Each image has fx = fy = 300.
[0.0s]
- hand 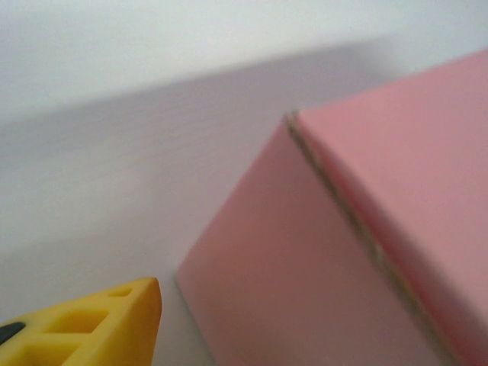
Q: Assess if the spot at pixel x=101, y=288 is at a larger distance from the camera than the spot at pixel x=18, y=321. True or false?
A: True.
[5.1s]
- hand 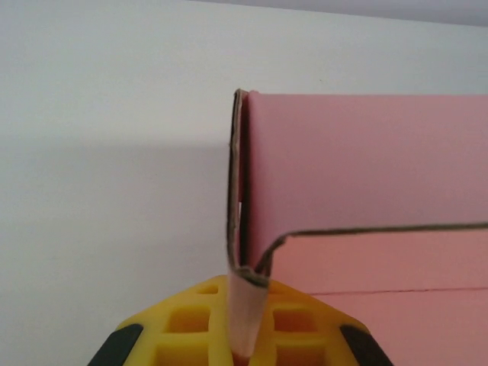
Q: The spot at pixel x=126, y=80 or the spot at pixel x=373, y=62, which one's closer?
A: spot at pixel x=126, y=80
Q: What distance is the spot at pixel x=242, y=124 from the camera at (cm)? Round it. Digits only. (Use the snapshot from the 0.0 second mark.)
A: 17
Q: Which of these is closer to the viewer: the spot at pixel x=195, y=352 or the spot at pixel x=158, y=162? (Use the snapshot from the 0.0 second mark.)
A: spot at pixel x=195, y=352
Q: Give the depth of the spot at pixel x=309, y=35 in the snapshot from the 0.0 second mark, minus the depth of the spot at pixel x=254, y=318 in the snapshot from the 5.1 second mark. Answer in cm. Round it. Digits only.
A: 16
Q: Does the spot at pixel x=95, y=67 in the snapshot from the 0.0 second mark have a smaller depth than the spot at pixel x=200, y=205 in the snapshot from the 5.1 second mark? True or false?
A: True.
